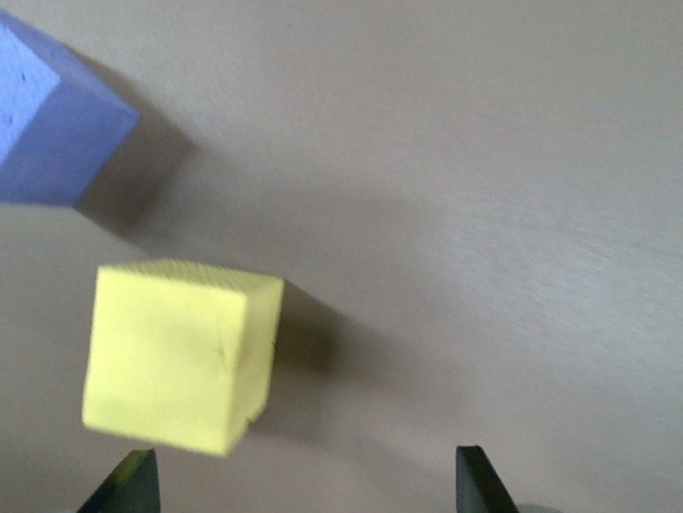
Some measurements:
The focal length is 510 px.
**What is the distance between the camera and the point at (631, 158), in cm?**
about 22.1 cm

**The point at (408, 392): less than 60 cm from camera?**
yes

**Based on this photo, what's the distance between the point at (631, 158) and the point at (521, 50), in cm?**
about 6.7 cm

